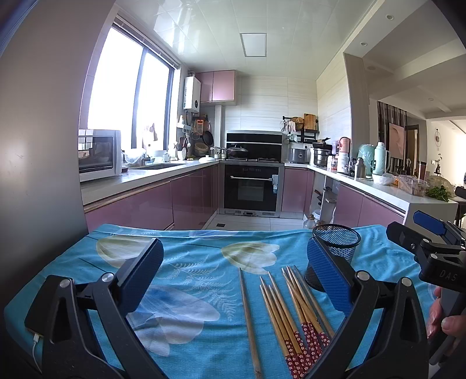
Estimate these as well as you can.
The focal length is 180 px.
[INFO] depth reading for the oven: 257 centimetres.
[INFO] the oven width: 91 centimetres.
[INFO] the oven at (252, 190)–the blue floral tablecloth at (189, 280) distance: 231 centimetres.
